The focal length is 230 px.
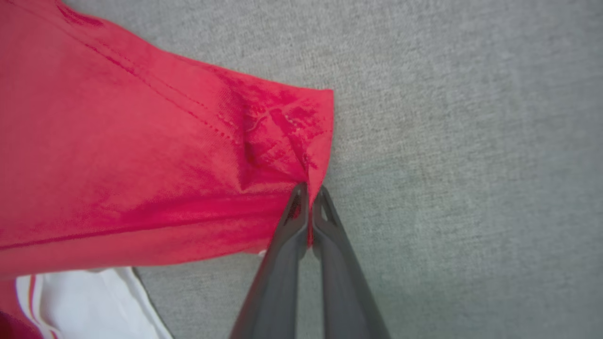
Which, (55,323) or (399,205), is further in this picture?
(55,323)

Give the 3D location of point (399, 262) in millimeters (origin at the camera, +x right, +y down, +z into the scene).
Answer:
(42, 41, 99)

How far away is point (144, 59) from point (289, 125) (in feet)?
0.24

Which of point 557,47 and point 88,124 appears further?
point 88,124

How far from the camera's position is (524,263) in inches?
3.61

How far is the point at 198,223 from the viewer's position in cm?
10.7

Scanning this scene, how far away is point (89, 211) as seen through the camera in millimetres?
115

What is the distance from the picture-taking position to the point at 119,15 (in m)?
0.11

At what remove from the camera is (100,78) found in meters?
0.11

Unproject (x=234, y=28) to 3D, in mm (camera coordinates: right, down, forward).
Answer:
(-29, -60, 99)

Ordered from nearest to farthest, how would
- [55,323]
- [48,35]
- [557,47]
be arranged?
[557,47]
[48,35]
[55,323]

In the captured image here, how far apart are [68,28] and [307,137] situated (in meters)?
0.13

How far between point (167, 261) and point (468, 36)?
6.54 inches

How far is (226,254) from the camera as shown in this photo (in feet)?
0.35

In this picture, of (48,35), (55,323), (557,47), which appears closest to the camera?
(557,47)

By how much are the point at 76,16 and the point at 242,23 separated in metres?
0.09

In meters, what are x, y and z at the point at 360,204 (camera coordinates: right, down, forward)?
(0.025, 0.015, 0.098)

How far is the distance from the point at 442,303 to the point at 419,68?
100mm

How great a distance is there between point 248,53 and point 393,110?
0.07 meters

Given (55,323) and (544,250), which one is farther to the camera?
(55,323)

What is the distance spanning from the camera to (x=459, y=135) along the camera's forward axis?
91 millimetres

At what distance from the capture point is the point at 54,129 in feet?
0.37

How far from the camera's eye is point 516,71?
87 mm
